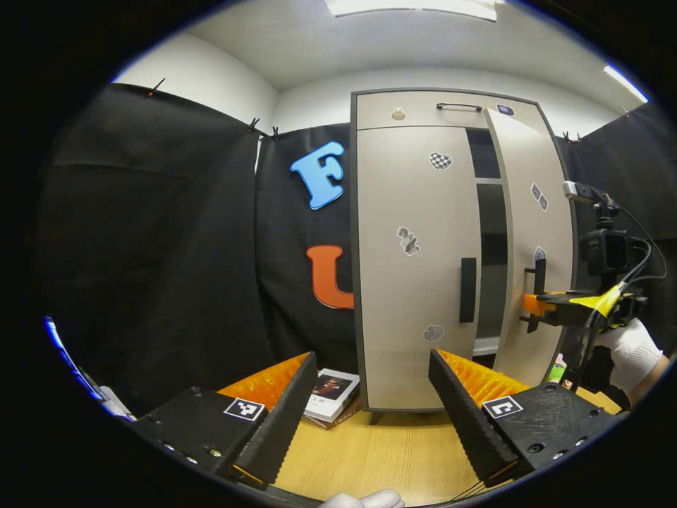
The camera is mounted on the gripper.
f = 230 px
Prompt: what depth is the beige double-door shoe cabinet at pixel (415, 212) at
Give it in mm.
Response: The distance between the lens and the beige double-door shoe cabinet at pixel (415, 212) is 423 mm.

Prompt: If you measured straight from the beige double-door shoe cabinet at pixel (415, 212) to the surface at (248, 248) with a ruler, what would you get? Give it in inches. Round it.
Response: The beige double-door shoe cabinet at pixel (415, 212) and the surface at (248, 248) are 31 in apart.

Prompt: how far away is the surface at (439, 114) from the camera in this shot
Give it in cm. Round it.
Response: Looking through the camera, the surface at (439, 114) is about 39 cm away.

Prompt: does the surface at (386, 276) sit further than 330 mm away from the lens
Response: Yes.

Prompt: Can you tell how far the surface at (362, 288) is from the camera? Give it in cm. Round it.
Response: The surface at (362, 288) sits 46 cm from the camera.

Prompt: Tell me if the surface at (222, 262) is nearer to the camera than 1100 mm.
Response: Yes.

